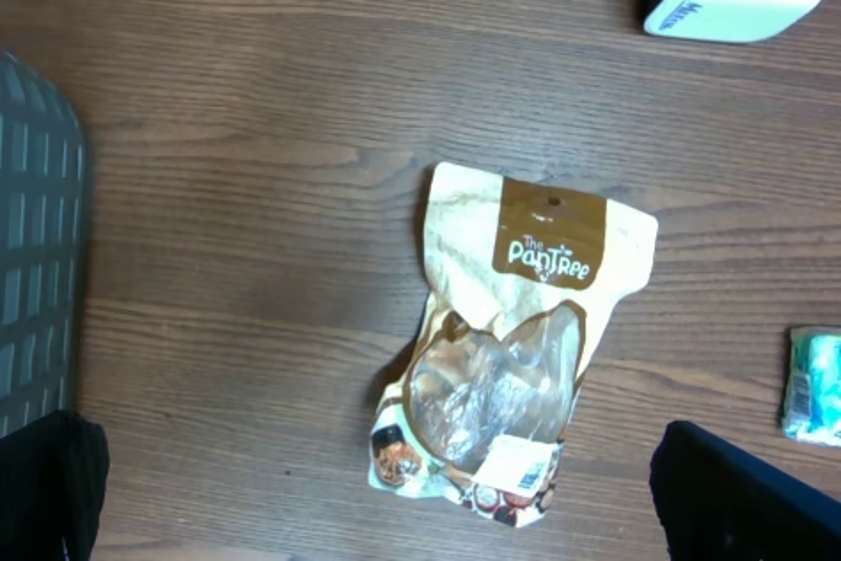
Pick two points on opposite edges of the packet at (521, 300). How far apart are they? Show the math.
True size ≈ 21.2 cm
Endpoints: (470, 509), (550, 188)
Size in the image = sqrt((550 - 470)^2 + (509 - 188)^2) = 331 px
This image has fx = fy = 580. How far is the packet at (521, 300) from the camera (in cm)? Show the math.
Depth = focal length * true size / size in the image = 580 * 21.2 / 331 = 37.1 cm
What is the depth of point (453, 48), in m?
0.392
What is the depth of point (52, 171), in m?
0.321
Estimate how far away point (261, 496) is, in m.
0.399
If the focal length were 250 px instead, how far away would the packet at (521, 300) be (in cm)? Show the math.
Depth = focal length * true size / size in the image = 250 * 21.2 / 331 = 16.0 cm
